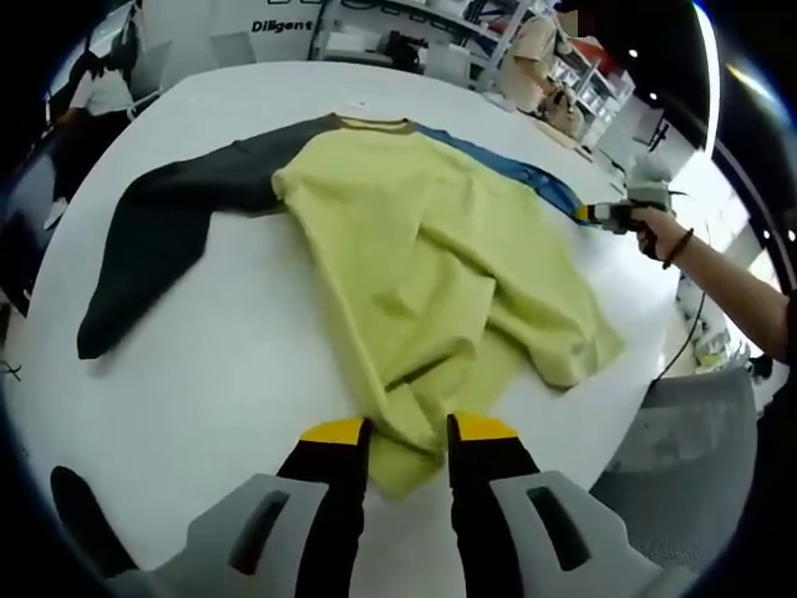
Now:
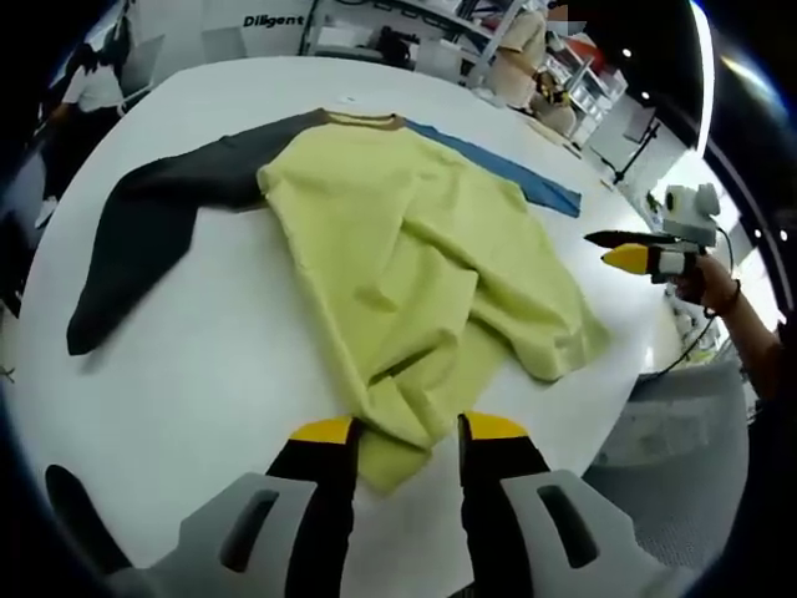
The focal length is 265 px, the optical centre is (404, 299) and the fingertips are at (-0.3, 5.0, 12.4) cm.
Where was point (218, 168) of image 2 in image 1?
[231, 173]
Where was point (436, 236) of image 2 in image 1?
[453, 242]
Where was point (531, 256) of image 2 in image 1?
[546, 261]
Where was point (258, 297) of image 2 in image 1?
[275, 302]
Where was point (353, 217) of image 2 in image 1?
[370, 222]
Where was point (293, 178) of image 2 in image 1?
[308, 183]
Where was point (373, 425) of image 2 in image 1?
[388, 431]
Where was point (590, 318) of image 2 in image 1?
[604, 323]
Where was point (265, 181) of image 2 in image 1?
[281, 186]
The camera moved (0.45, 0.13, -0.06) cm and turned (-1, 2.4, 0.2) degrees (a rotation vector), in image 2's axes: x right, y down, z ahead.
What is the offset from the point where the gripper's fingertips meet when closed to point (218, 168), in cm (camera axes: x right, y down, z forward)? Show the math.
Same point in image 1: (231, 173)
Lens distortion: too large to triangulate
Depth by eye ≈ 17.0 cm
Right of the camera ≈ -16.5 cm
Down from the camera ≈ -11.6 cm
From the fingertips = (right, down, depth) - fingertips = (-16.5, -11.6, 17.0) - (-0.3, 5.0, 12.4) = (-16.2, -16.6, 4.6) cm
Between the fingers? no
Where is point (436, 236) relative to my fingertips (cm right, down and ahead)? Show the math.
Same point in image 1: (453, 242)
Lens distortion: small
Without the rotation = (453, 242) rotated by (1, -2.4, -0.2) degrees = (442, 237)
Shift in x = 442 - 436 = 6 px, too small to triangulate
Depth by eye ≈ 20.4 cm
Right of the camera ≈ 2.5 cm
Down from the camera ≈ -5.0 cm
From the fingertips = (right, down, depth) - fingertips = (2.5, -5.0, 20.4) - (-0.3, 5.0, 12.4) = (2.8, -10.0, 8.0) cm
Between the fingers? no
